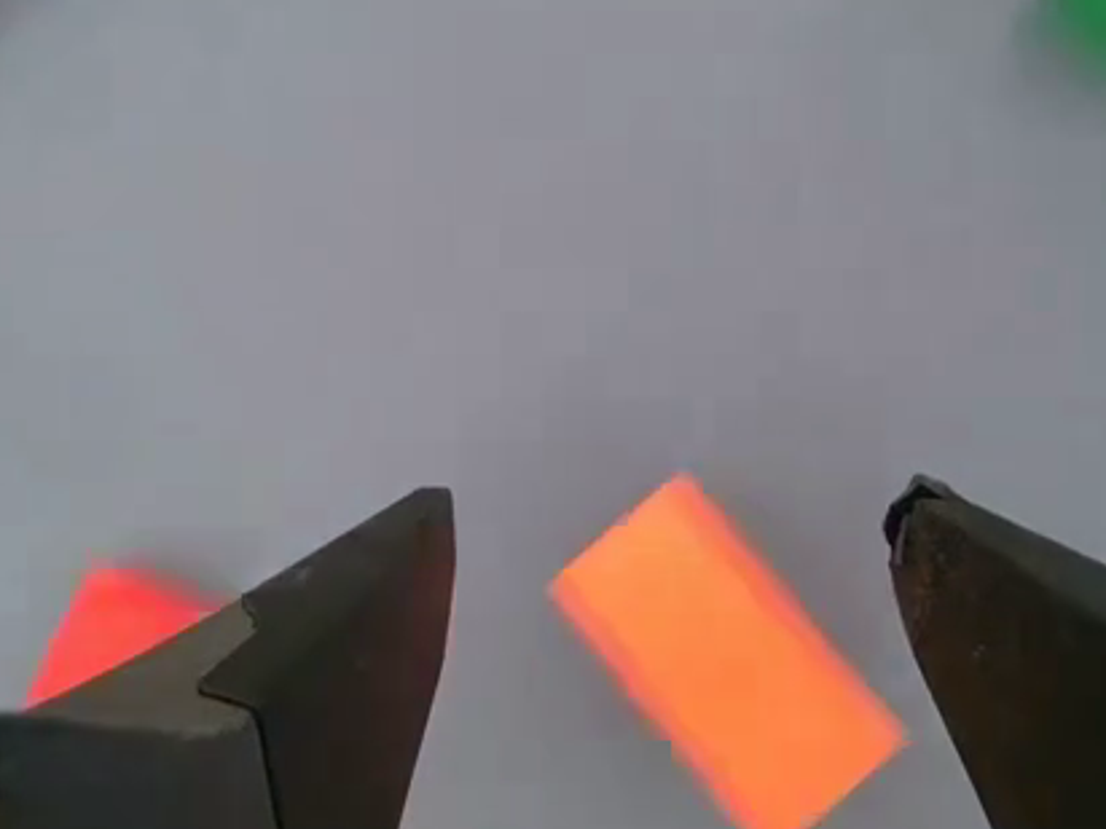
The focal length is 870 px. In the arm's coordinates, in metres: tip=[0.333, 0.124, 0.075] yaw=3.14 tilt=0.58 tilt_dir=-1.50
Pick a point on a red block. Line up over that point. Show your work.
Red block: pixel (114, 621)
Going straight down, the gripper lands at: (663, 540)
Offset right in the picture ~ -0.112 m
Offset up in the picture ~ -0.015 m
Picture right, in the arm's axes = (cos(yaw), sin(yaw)) = (cos(3.14), sin(3.14)) = (-1.000, 0.002)
Picture up, in the arm's axes = (-sin(yaw), cos(yaw)) = (-0.002, -1.000)
Move = offset right * picture right + offset up * picture up = -0.112 * (-1.000, 0.002) + (-0.015) * (-0.002, -1.000) = (0.112, 0.015) m
New position = tip + move = (0.333, 0.124) + (0.112, 0.015) = (0.445, 0.139) m
Distance to move = sqrt(0.112**2 + 0.015**2) = 0.113 m
Lined up already (within 0.02 m)? 0.113 >= 0.02, so no
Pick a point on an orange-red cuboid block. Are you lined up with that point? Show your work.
Orange-red cuboid block: pixel (726, 664)
Going straight down, the gripper lands at: (663, 540)
Offset right in the picture ~ 0.011 m
Offset up in the picture ~ -0.022 m
Picture right, in the arm's axes = (cos(yaw), sin(yaw)) = (cos(3.14), sin(3.14)) = (-1.000, 0.002)
Picture up, in the arm's axes = (-sin(yaw), cos(yaw)) = (-0.002, -1.000)
Move = offset right * picture right + offset up * picture up = 0.011 * (-1.000, 0.002) + (-0.022) * (-0.002, -1.000) = (-0.011, 0.022) m
New position = tip + move = (0.333, 0.124) + (-0.011, 0.022) = (0.322, 0.146) m
Distance to move = sqrt((-0.011)**2 + 0.022**2) = 0.025 m
Lined up (within 0.02 m)? 0.025 >= 0.02, so no
